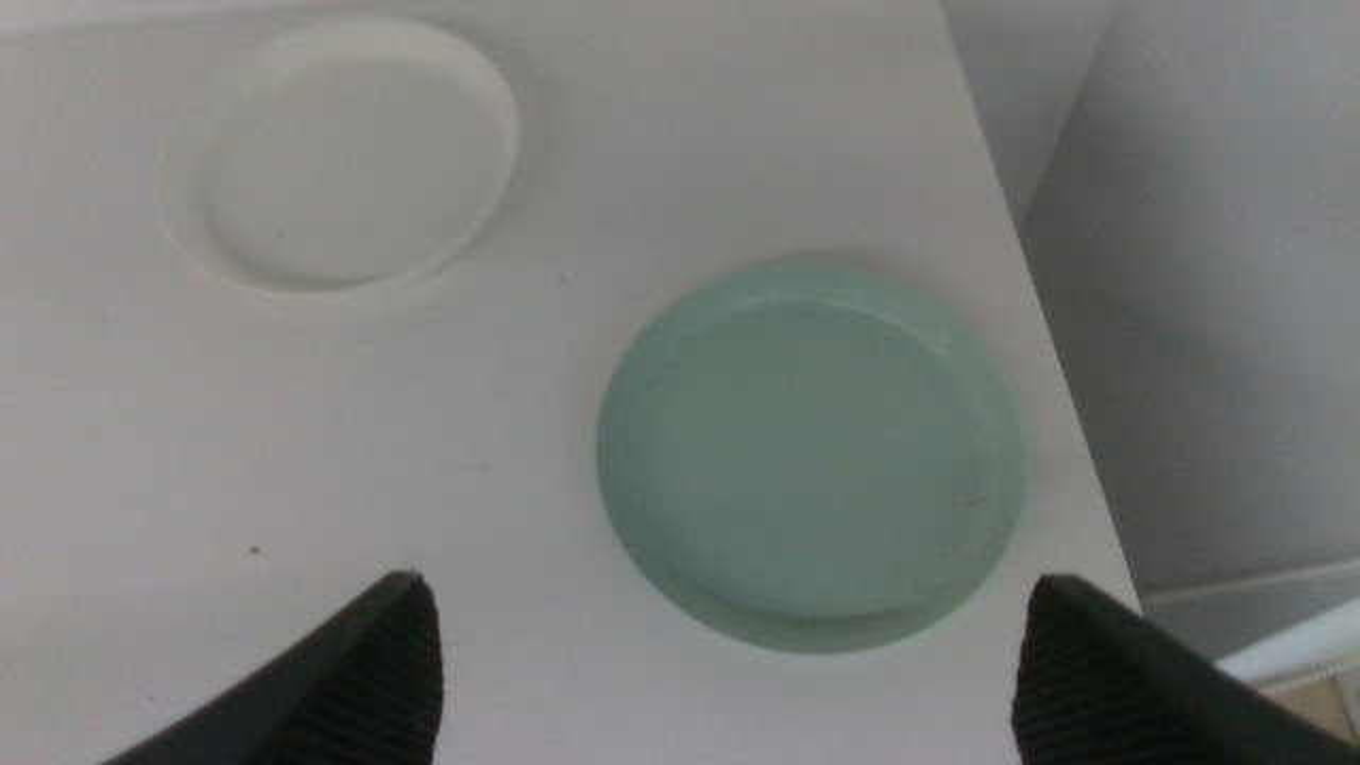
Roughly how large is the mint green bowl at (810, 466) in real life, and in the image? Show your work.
Real size ~ 18.2 cm
Opposite edges: (598, 459), (1021, 459)
Apparent size = 1021 - 598 = 423 px
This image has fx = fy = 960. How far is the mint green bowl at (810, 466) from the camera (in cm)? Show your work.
Depth = focal length * real size / apparent size = 960 * 18.2 / 423 = 41.3 cm
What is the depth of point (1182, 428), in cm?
62.8
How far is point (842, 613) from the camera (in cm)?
39.8
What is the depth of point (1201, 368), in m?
0.596
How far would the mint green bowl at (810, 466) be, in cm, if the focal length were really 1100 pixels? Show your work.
Depth = focal length * real size / apparent size = 1100 * 18.2 / 423 = 47.3 cm
